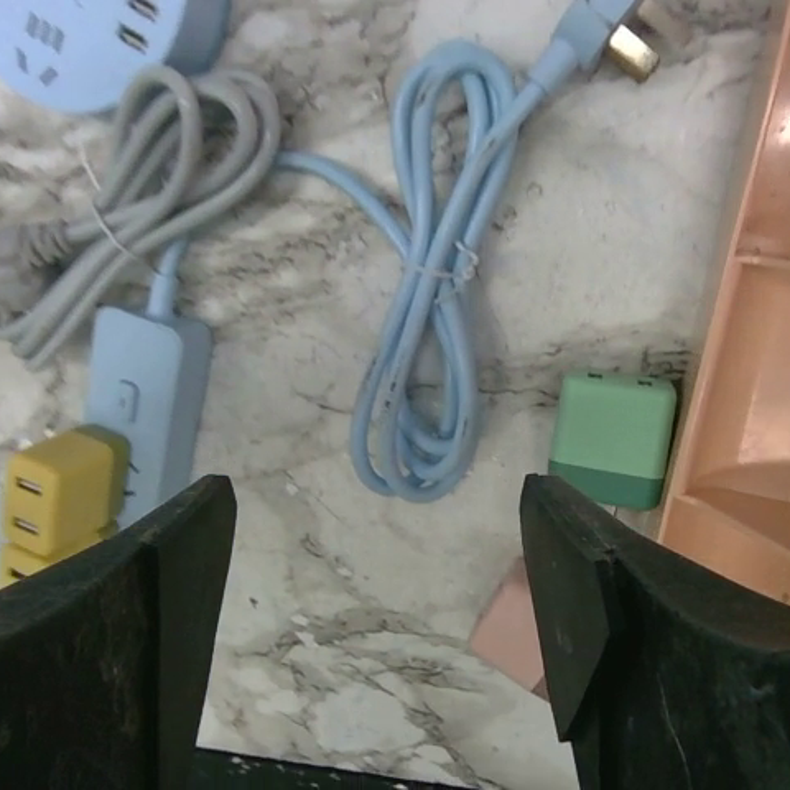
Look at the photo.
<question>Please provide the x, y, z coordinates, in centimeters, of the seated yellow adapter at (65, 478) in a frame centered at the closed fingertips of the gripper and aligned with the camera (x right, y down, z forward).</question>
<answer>(-12.7, 1.2, 12.6)</answer>
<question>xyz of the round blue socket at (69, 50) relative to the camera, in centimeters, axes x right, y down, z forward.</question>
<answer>(-13.3, -13.6, 27.6)</answer>
